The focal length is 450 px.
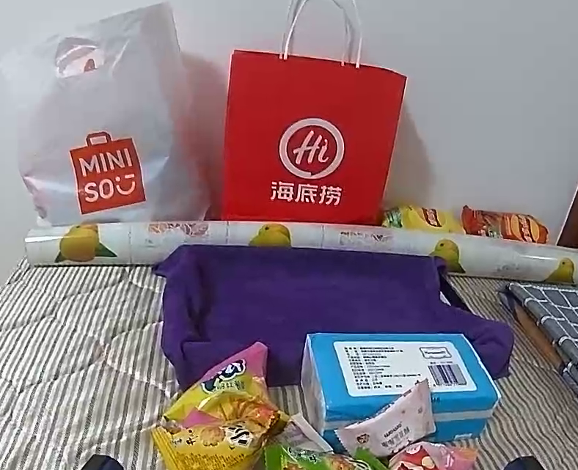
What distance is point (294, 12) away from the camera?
59.5cm

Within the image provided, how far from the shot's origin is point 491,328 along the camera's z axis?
44.2 cm

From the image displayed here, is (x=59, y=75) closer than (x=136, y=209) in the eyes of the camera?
Yes

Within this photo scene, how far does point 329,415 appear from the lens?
1.005 feet

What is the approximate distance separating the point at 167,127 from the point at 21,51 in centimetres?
22.0

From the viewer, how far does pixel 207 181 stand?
644 millimetres

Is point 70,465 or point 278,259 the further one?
point 278,259

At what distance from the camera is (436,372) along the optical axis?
344 mm

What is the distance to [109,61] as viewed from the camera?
0.456m

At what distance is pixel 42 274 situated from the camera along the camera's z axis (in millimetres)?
525

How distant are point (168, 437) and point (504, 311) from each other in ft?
1.602

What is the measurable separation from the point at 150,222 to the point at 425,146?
17.63 inches

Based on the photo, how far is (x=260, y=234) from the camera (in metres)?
0.566

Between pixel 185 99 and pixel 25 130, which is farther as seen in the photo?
pixel 185 99

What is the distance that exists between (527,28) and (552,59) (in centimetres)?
7.8

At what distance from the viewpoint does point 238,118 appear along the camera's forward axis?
0.557 meters

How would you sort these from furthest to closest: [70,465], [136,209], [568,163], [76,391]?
[568,163] > [136,209] > [76,391] > [70,465]

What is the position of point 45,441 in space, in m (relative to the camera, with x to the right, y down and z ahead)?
(-0.203, 0.156, 0.299)

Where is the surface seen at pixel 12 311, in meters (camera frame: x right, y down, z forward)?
(-0.322, 0.072, 0.450)

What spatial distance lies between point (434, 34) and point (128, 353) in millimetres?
610

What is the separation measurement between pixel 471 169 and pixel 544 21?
12.20 inches

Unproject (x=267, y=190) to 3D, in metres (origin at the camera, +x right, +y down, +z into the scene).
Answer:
(-0.029, -0.061, 0.606)

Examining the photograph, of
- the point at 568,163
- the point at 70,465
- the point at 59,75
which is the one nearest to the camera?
the point at 70,465
